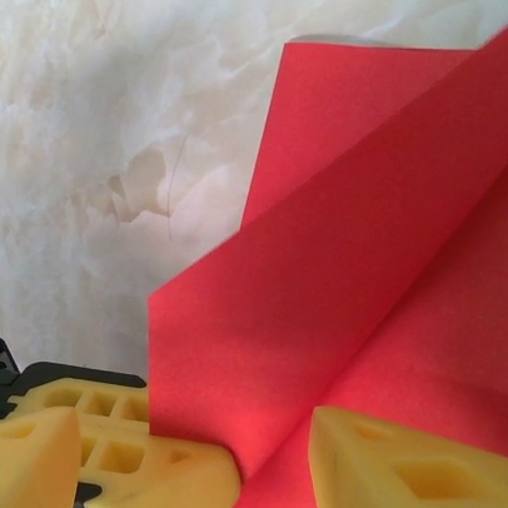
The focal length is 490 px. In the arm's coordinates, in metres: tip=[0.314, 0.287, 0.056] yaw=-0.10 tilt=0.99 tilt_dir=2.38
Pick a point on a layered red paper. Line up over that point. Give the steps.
Layered red paper: at (402, 279)
Where the gripper would land: (286, 408)
Error right in the image ≈ 0.022 m
Error up in the image ≈ 0.028 m
Image right, in the arm's axes = (cos(yaw), sin(yaw)) = (cos(-0.10), sin(-0.10)) = (0.995, -0.100)
Image up, in the arm's axes = (-sin(yaw), cos(yaw)) = (0.100, 0.995)
Move = error right × image right + error up × image up = 0.022 × (0.995, -0.100) + 0.028 × (0.100, 0.995) = (0.025, 0.026) m
Target = tip + move = (0.314, 0.287) + (0.025, 0.026) = (0.339, 0.313) m
Distance to move = √(0.025² + 0.026²) = 0.036 m
Lined up already (within 0.02 m)? 0.036 ≥ 0.02, so no
